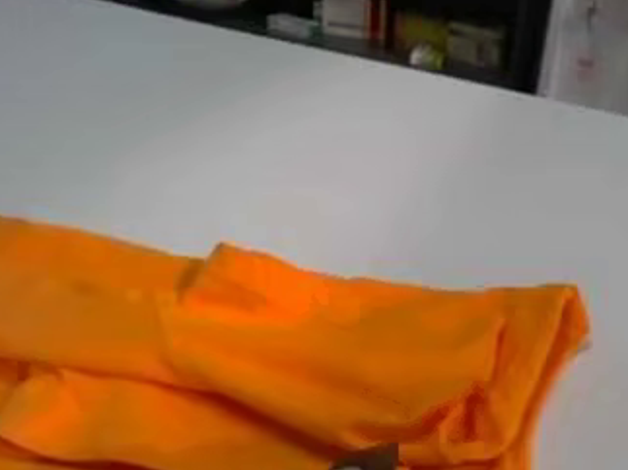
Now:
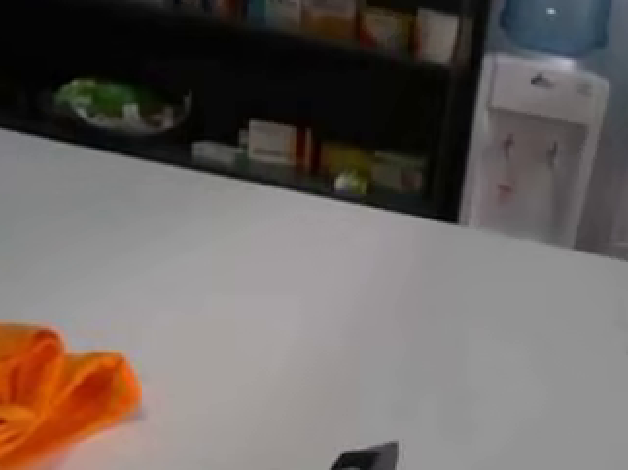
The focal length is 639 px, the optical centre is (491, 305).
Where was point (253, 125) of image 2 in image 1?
out of view
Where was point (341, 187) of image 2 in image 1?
[415, 62]
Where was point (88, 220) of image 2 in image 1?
[183, 89]
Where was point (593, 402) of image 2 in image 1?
out of view
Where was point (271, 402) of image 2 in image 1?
[364, 264]
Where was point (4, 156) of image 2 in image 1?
[100, 26]
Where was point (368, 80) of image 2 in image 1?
out of view
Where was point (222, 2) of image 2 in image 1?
out of view
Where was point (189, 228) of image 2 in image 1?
[277, 97]
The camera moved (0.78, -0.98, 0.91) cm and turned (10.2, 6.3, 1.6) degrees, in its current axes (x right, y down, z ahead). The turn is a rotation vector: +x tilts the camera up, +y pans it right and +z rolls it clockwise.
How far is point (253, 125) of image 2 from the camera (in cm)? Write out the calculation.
In image 1: out of view, so can't triangulate
Depth ≈ 184.4 cm
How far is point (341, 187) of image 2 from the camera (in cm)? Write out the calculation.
In image 1: (415, 62)
Lens distortion: small
With the camera's turn undone = (415, 62) rotated by (-10.2, -6.3, -1.6) degrees = (343, 185)
Disparity in x = 343 − 341 = 2 px, too small to triangulate
Depth ≈ 173.6 cm
